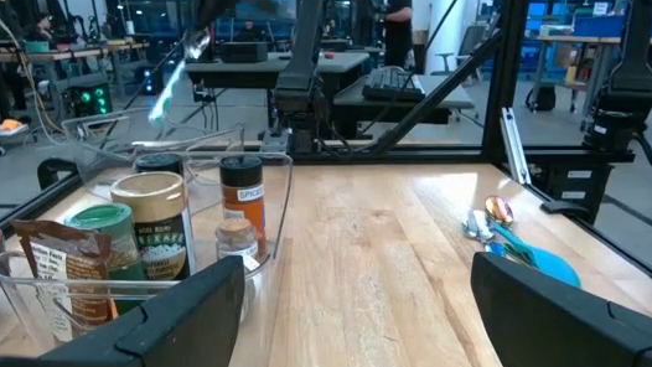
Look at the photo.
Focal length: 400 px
| more distant of the point at <213, 84> / the point at <84, 61> | the point at <84, 61> |
| which farther the point at <456, 251> vs the point at <284, 159> | the point at <284, 159> |
| the point at <425, 21> z distance from camera | 5405 mm |
| camera range to the point at <317, 296> | 382 mm |
| depth of the point at <103, 98> | 4439 mm |
| the point at <456, 251> / the point at <213, 84> distance | 887 mm |
